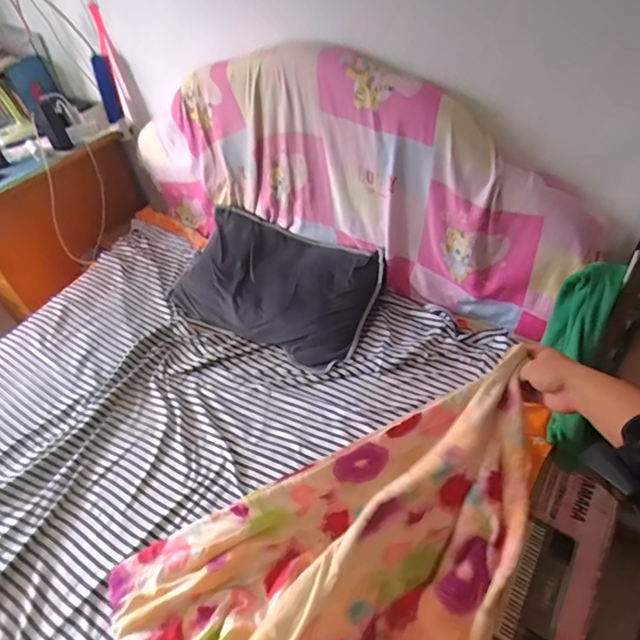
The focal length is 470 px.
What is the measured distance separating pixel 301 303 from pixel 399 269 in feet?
0.95

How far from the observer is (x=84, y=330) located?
4.737 feet

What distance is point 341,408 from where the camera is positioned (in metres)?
1.15

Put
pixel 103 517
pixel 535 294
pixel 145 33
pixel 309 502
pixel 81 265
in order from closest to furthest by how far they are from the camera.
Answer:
pixel 309 502
pixel 103 517
pixel 535 294
pixel 145 33
pixel 81 265

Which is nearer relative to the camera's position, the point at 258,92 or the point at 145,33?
the point at 258,92

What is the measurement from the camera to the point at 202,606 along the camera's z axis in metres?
0.85

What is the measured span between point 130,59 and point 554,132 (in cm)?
132.8

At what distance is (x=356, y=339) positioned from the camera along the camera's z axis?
125.9cm

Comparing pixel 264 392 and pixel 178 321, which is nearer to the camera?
pixel 264 392

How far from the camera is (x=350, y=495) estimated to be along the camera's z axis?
0.86 m

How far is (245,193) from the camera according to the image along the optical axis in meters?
1.44

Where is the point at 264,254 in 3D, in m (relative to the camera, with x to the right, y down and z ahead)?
(-0.168, -0.196, 1.427)

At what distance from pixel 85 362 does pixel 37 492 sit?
1.271 feet

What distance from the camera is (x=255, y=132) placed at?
4.118ft

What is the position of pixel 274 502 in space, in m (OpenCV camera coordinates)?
(-0.081, 0.327, 0.852)

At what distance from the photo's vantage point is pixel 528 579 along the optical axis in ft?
2.92

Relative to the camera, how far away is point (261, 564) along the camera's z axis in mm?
876

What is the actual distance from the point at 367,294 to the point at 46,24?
53.99 inches

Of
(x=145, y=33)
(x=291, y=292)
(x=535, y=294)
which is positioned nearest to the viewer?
(x=535, y=294)

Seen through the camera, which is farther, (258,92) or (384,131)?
(258,92)

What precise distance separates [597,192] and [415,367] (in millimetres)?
542

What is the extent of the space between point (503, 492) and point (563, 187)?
0.66 meters

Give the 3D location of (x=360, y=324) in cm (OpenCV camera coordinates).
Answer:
(10.9, 1.1, 128.2)
